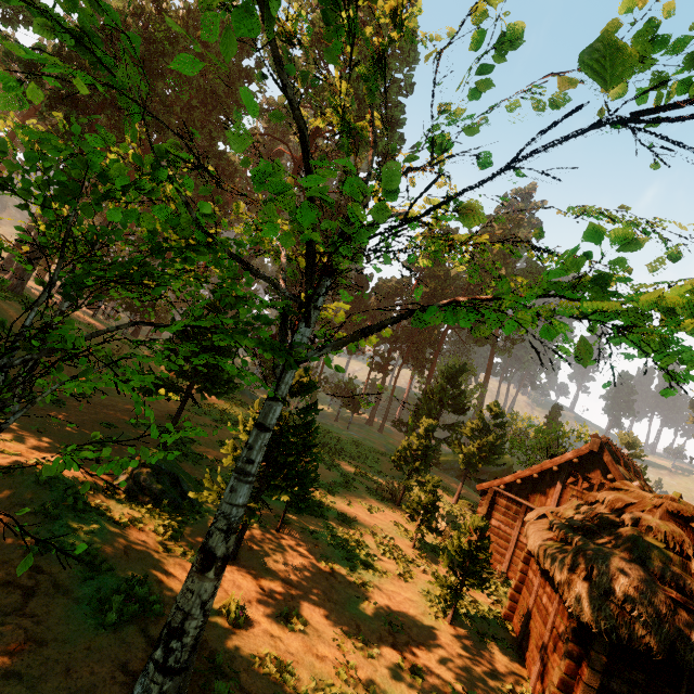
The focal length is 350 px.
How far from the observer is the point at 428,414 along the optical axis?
32.9m

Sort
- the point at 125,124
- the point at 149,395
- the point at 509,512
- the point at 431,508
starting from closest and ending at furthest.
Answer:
the point at 125,124 < the point at 149,395 < the point at 431,508 < the point at 509,512

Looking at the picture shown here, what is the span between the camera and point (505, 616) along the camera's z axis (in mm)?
13367

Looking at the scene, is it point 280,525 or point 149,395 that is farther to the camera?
point 149,395

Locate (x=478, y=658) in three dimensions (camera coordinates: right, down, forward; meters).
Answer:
(3.99, 9.45, 10.52)

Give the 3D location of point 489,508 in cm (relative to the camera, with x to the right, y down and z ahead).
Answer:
(766, 865, 1864)

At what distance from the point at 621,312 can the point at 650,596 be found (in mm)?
7004

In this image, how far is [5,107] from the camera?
2.83m

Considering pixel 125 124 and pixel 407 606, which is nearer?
pixel 125 124

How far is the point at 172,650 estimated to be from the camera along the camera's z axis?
5488 mm

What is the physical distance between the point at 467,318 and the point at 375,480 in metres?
24.9

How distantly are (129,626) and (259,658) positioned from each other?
280 centimetres

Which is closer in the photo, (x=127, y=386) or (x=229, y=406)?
(x=127, y=386)

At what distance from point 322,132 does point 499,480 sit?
39037 mm

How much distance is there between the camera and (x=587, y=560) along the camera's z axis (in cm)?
875

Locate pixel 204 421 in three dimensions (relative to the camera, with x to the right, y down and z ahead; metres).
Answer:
(-9.99, 5.20, 24.31)

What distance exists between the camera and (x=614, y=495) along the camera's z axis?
1136 cm

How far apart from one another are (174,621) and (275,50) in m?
8.10

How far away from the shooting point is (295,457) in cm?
1048

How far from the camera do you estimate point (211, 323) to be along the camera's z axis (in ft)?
16.2

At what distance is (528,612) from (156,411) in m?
21.6

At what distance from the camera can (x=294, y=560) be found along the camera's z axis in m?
12.0

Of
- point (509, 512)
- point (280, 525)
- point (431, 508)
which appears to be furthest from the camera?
point (509, 512)
